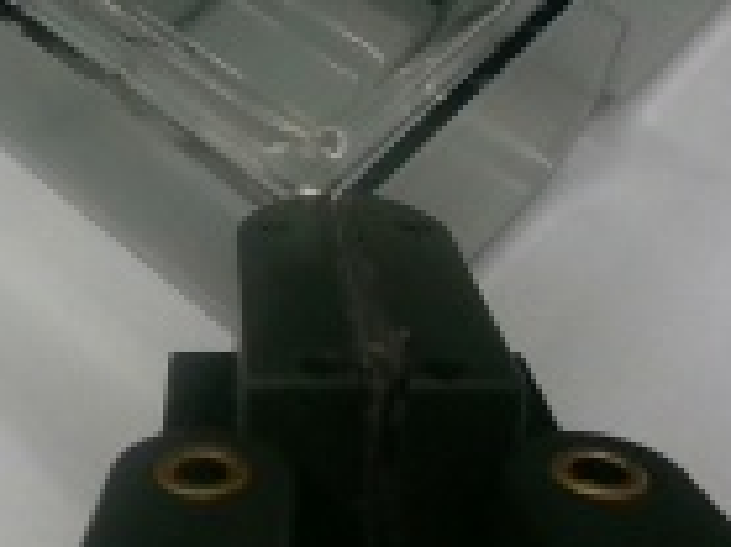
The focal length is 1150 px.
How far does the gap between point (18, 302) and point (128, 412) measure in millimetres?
23

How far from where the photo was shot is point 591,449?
77mm

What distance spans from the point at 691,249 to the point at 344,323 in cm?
9.3

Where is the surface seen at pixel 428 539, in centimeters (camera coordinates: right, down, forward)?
(0.4, 1.8, 7.9)

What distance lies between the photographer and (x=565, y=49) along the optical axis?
0.440 ft

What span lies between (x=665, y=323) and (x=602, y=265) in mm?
11

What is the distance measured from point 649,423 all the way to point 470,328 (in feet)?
0.243

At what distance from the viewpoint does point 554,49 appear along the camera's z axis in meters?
0.130

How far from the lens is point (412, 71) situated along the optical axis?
0.381 feet

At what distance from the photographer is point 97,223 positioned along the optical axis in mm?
158

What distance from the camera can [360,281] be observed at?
88mm

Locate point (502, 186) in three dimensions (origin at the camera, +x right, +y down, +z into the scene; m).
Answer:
(0.017, -0.011, 0.151)

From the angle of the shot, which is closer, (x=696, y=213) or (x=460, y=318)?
(x=460, y=318)

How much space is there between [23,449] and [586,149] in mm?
90

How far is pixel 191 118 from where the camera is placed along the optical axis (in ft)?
0.307

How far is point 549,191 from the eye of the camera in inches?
6.58

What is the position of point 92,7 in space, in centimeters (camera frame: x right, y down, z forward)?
(-2.9, -2.8, 11.8)

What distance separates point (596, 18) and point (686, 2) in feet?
0.130

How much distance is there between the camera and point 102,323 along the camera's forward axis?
0.151m
